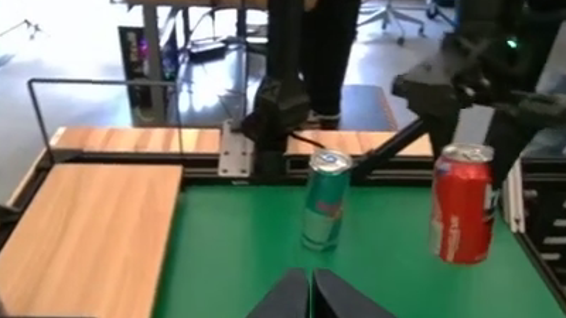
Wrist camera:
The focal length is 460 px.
Q1. How much length does the can at pixel (328, 161) have? [inches] Round it.
A1. 5 inches

Q2. 0.8 inches: is the can at pixel (328, 161) wider than that? (Y/N)
A2. Y

Q3. What's the camera depth reading for the can at pixel (328, 161)? [inches] Round it.
A3. 23 inches

